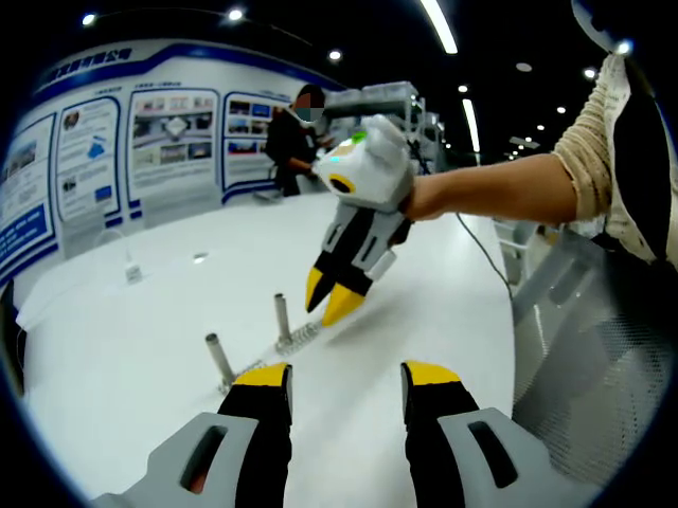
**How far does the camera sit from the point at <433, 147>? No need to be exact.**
I'd estimate 2.85 metres.

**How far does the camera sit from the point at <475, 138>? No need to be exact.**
I'd estimate 3.53 metres.

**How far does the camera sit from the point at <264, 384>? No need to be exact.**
I'd estimate 0.08 metres.

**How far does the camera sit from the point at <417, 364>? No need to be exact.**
I'd estimate 0.10 metres.

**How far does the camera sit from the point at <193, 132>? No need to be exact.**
I'd estimate 1.52 metres.

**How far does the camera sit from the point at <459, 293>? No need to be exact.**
I'd estimate 0.33 metres.

